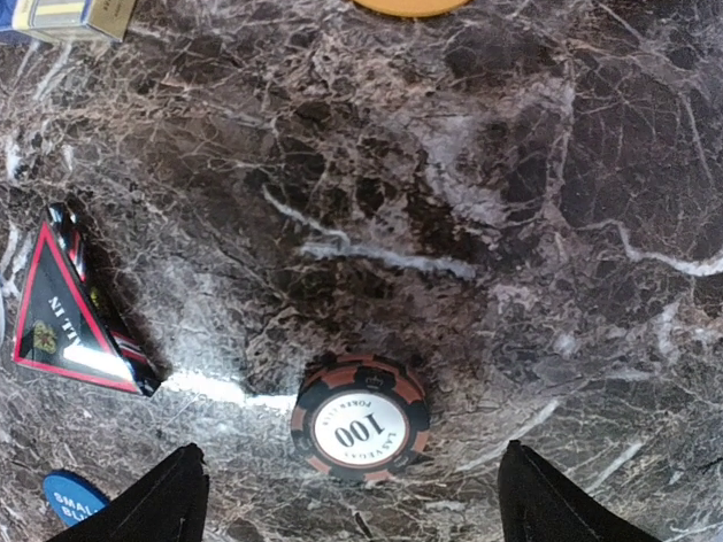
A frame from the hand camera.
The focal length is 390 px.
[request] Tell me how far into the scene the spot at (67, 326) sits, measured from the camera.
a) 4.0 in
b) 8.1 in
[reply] a
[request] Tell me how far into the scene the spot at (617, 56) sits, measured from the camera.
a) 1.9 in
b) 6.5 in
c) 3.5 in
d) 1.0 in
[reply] c
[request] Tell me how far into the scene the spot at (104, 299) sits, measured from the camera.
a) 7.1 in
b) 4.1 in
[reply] b
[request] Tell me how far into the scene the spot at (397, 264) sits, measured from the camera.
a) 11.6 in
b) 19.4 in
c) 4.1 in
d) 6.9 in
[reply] c
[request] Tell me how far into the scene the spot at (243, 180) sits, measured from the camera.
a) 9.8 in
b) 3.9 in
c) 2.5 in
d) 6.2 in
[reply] b
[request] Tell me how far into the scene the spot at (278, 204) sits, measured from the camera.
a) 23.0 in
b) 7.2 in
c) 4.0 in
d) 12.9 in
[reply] c
